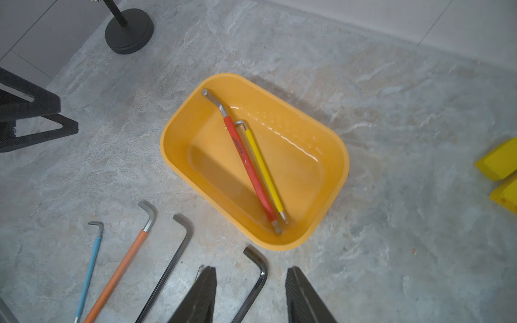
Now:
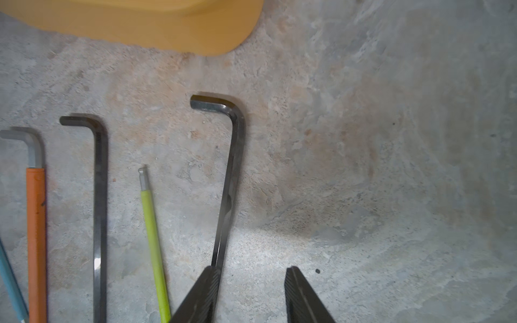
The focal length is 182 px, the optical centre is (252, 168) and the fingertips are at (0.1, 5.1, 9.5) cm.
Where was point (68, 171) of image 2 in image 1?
[160, 241]
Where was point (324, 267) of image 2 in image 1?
out of view
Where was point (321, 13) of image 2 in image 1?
[325, 243]
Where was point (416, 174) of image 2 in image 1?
out of view
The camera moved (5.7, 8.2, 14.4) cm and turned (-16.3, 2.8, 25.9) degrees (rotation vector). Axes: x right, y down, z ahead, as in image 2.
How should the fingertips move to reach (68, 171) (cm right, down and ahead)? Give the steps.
Same point in image 1: (160, 241)
Lens distortion: small
With the camera's turn undone = (160, 241) rotated by (16.3, -2.8, -25.9) degrees = (186, 220)
Parallax in x = 186 - 68 = 118 px
Pixels from centre = 186 - 252 = -66 px
Depth = (focal length · move right - pixels from centre · move ahead) / parallax = (182 · 5.7 - (-66) · 14.4) / 118 = (1037.4 - (-950.4)) / 118 = 1987.8 / 118 = 16.8 cm
Right of the camera ≈ -17.0 cm
Down from the camera ≈ 0.1 cm
From the fingertips = (right, down, depth) - fingertips = (-17.0, 0.1, 16.8) - (0.1, 5.1, 9.5) = (-17.1, -5.0, 7.3) cm
Between the fingers? no
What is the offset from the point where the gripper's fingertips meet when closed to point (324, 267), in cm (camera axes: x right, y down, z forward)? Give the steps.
Same point in image 1: out of view, so can't triangulate
Depth by eye ≈ 14.8 cm
Right of the camera ≈ 5.9 cm
Down from the camera ≈ 7.5 cm
From the fingertips = (right, down, depth) - fingertips = (5.9, 7.5, 14.8) - (0.1, 5.1, 9.5) = (5.8, 2.4, 5.3) cm
Between the fingers? no
